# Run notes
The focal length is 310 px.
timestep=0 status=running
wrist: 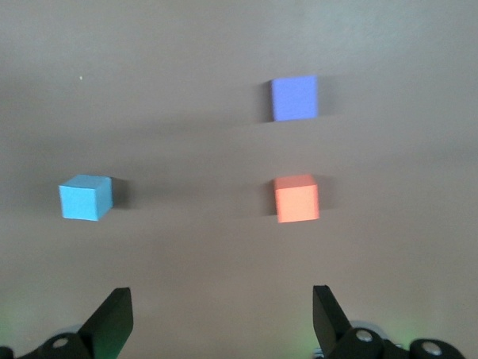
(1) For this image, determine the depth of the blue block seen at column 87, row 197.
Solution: 0.510 m
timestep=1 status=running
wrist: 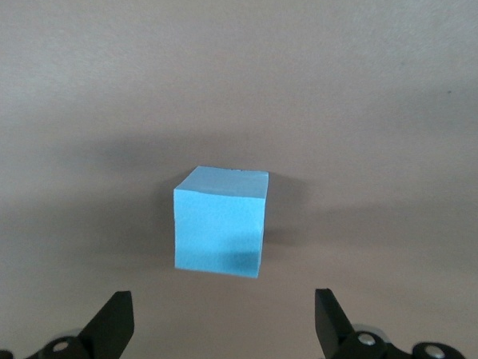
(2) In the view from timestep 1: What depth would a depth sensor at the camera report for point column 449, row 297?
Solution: 0.260 m
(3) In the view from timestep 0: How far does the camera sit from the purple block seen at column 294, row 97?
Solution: 0.444 m
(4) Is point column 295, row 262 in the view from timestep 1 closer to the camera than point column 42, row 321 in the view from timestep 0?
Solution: yes
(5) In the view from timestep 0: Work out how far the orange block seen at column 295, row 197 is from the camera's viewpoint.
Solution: 0.495 m
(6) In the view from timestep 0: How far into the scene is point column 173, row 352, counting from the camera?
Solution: 0.697 m
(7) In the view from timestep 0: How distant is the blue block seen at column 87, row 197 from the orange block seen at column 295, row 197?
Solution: 0.345 m
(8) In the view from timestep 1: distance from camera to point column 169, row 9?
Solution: 0.225 m
